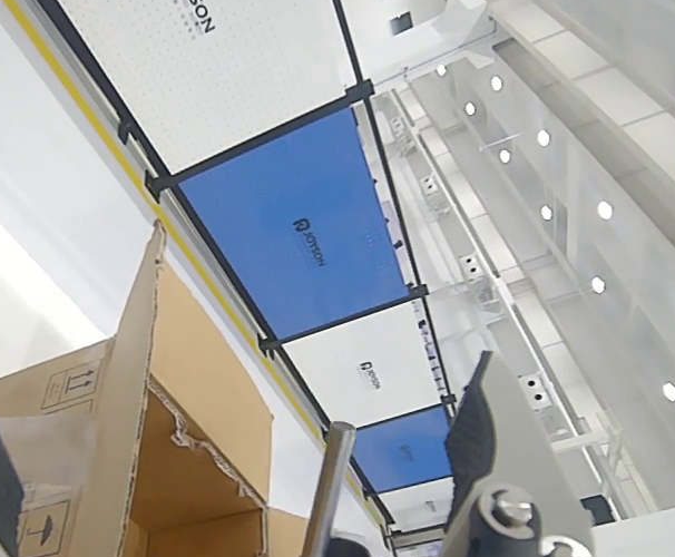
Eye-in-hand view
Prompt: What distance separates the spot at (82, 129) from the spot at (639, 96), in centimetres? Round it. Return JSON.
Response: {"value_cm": 617}

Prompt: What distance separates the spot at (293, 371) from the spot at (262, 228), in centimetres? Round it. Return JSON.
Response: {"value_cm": 135}

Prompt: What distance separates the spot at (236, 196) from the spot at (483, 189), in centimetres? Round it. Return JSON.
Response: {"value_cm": 586}

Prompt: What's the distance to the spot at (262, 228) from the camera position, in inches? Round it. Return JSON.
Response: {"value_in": 121}

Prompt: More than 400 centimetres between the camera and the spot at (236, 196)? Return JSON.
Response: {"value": false}

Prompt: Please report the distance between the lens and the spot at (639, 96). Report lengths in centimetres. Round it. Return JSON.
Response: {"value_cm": 651}

